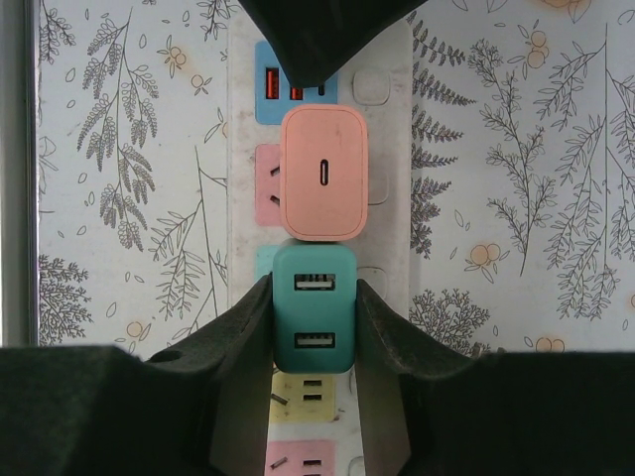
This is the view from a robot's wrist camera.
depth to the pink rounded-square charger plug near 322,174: 12.1cm.
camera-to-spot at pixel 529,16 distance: 19.9cm.
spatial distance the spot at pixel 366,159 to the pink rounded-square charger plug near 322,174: 1.5cm.
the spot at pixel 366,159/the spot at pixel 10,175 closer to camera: The spot at pixel 366,159.
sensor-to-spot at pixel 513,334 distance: 20.5cm.
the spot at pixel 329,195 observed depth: 12.0cm.
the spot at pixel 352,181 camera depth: 12.1cm.
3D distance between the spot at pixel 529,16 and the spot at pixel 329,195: 16.6cm.
